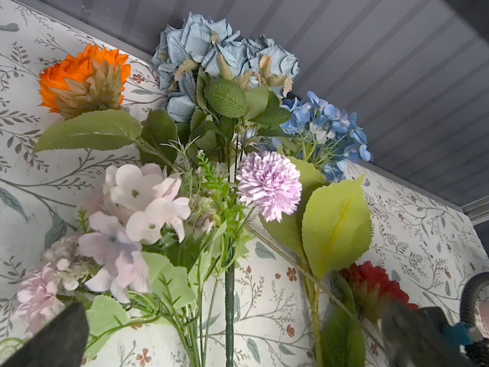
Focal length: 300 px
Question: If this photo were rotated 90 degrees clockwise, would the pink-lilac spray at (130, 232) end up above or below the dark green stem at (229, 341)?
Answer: above

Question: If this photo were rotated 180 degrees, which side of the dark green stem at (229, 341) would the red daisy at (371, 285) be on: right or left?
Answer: left

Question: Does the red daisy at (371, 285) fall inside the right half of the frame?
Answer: yes

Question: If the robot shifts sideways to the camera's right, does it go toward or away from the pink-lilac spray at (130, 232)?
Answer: away from

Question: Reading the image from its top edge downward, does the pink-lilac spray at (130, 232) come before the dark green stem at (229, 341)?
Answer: yes

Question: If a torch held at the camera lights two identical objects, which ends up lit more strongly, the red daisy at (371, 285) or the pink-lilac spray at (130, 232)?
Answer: the pink-lilac spray

